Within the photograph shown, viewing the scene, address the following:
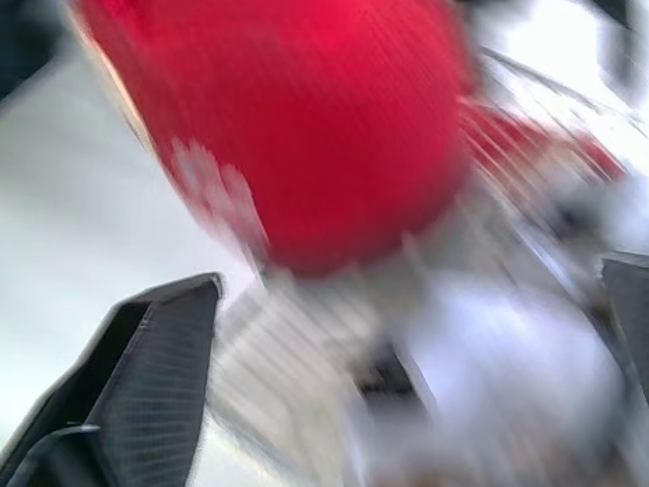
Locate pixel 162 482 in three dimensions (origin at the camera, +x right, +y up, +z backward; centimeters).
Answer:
(-2.2, -3.2, -7.4)

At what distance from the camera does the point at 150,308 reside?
0.079 meters

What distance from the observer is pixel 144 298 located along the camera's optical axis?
0.270 feet

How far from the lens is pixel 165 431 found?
7.8 centimetres

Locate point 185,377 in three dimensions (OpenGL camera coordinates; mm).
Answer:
(-22, -21, -88)

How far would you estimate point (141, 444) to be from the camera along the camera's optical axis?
71 mm

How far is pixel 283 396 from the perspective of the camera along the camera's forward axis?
194 millimetres

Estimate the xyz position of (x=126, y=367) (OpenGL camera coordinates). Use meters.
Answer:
(-0.024, -0.015, -0.069)

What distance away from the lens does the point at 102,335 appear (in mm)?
74

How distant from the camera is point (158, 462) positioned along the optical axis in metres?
0.074

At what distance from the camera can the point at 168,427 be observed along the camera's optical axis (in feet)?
0.259

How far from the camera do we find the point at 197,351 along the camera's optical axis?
9.4 centimetres
